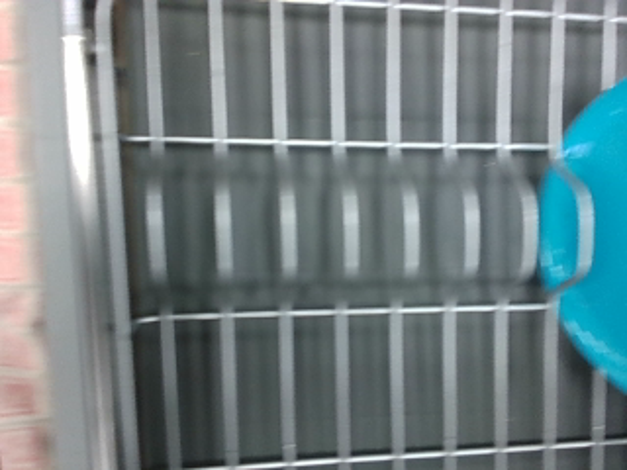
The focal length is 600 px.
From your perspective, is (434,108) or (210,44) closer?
(210,44)

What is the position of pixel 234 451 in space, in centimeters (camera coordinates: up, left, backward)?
(-11.8, 4.9, -32.7)

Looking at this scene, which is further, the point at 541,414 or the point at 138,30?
the point at 541,414

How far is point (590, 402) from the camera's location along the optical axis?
1.206 ft

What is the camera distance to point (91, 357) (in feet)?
0.781

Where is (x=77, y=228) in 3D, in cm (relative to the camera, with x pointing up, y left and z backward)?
(0.2, 9.5, -23.2)

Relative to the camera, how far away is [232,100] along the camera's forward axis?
1.078ft

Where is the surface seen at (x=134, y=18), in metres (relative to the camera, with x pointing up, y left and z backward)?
(0.111, 0.098, -0.312)

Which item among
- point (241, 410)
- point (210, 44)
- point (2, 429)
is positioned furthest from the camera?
point (241, 410)

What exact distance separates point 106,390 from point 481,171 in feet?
0.755

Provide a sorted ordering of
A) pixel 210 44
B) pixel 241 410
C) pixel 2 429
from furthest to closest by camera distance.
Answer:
pixel 241 410 → pixel 210 44 → pixel 2 429

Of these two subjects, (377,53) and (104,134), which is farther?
(377,53)

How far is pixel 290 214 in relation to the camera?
287mm

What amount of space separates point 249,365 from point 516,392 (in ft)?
0.524

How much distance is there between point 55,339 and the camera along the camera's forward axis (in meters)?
0.235

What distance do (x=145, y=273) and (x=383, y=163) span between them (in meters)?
0.145

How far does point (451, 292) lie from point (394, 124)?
0.345 feet

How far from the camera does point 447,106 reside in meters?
0.320

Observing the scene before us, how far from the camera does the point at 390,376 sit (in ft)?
1.145

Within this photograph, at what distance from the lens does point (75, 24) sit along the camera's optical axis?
8.94 inches

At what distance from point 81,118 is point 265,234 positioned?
12.8cm

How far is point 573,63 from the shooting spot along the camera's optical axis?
353mm

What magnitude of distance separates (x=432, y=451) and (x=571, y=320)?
11.0 centimetres
